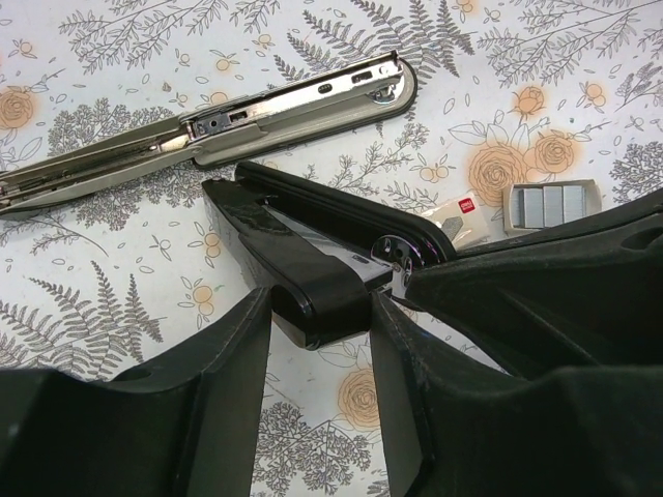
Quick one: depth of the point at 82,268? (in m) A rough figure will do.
Roughly 0.27 m.
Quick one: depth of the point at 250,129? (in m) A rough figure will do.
Roughly 0.25 m.
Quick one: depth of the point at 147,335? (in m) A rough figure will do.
Roughly 0.27 m.
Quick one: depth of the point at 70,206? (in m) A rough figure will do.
Roughly 0.27 m.
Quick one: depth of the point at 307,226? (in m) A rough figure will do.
Roughly 0.21 m.
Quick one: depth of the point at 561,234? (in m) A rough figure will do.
Roughly 0.13 m.
